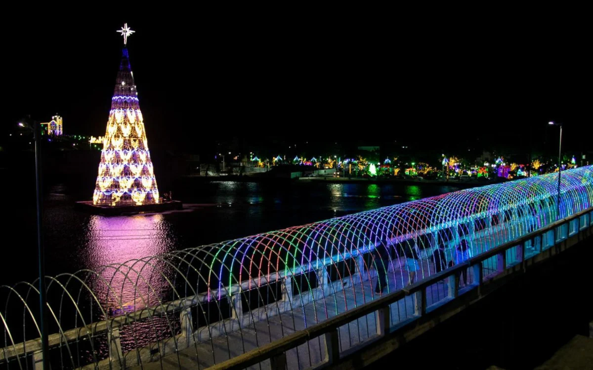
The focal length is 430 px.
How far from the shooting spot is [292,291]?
26.5ft

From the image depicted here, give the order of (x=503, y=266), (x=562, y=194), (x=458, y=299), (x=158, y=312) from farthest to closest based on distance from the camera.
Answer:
(x=562, y=194) → (x=503, y=266) → (x=458, y=299) → (x=158, y=312)

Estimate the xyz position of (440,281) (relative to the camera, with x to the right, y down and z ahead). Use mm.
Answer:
(3386, 2290, 10062)

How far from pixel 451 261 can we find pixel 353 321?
392 centimetres

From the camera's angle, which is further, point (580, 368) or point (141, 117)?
point (141, 117)

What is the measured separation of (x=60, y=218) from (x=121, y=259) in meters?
11.8

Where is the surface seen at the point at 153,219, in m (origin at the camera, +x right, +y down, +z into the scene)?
(-8.05, 1.94, 24.09)

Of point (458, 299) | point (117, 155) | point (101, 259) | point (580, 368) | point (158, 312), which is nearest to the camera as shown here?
point (580, 368)

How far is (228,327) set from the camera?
767cm

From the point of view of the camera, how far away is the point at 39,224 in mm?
4605

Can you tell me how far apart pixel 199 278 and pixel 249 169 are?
2500 inches

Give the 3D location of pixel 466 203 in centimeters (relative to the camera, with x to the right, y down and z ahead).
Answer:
(670, 71, 1680)

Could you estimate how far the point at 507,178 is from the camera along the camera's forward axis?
52250 mm

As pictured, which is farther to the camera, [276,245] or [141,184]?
[141,184]

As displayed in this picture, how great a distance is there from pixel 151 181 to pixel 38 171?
77.6ft

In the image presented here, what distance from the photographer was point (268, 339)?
24.0 feet

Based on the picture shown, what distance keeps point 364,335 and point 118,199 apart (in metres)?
23.0

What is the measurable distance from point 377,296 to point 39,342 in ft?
20.7

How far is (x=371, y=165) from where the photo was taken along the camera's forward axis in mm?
69062

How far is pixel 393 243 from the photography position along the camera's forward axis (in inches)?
412

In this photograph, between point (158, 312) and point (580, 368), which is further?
point (158, 312)

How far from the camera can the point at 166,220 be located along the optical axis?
2367 cm

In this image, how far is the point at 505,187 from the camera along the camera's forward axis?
18.5 meters
